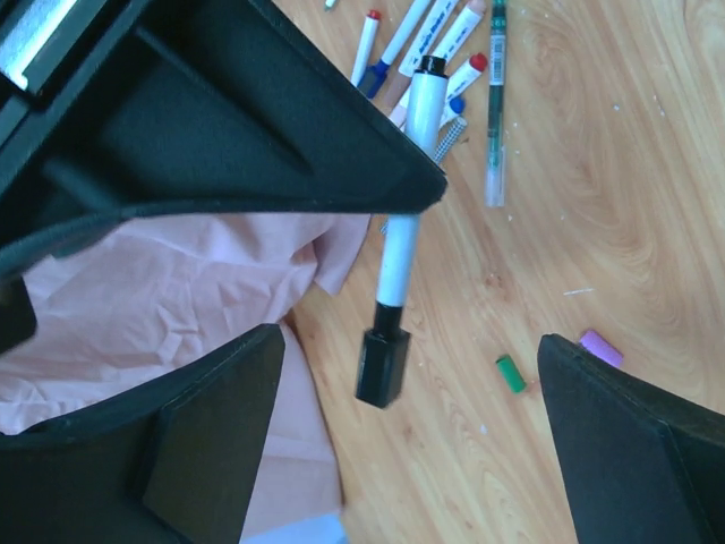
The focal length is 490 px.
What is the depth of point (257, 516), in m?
0.58
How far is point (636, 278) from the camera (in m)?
0.31
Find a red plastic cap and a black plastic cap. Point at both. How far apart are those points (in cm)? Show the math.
Red plastic cap: pixel (477, 61), depth ≈ 32.3 cm
Black plastic cap: pixel (383, 351), depth ≈ 15.0 cm
Offset in the image plane ≈ 17.4 cm
Depth offset = 32.3 − 15.0 = 17.3 cm
Distance = √(offset in the image plane² + depth offset²) = √(17.4² + 17.3²) = 24.5 cm
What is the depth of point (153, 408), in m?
0.08
